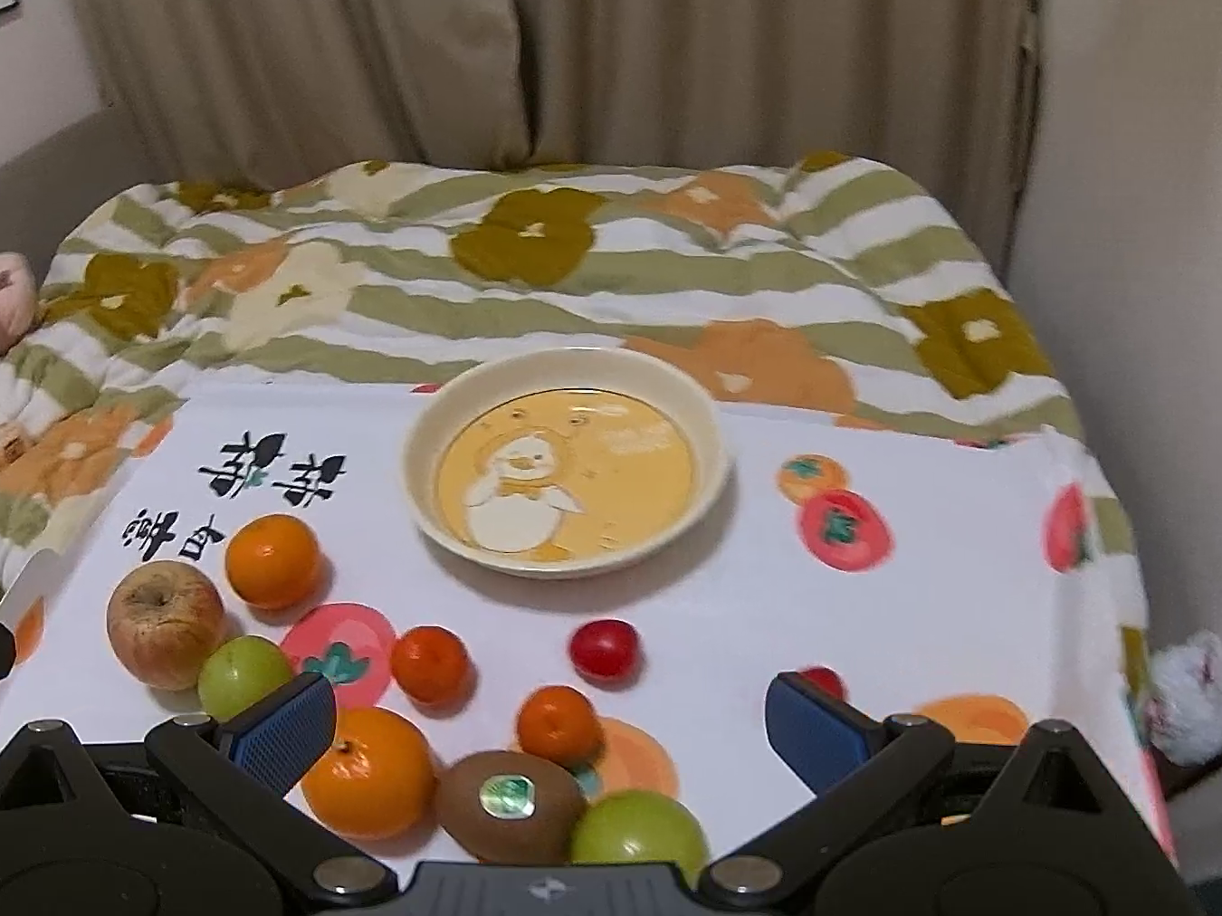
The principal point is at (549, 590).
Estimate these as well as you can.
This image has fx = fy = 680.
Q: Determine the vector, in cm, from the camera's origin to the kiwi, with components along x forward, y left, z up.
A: [25.2, 1.2, -11.2]
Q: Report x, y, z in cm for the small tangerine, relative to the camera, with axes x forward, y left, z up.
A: [28.4, -0.6, -8.7]
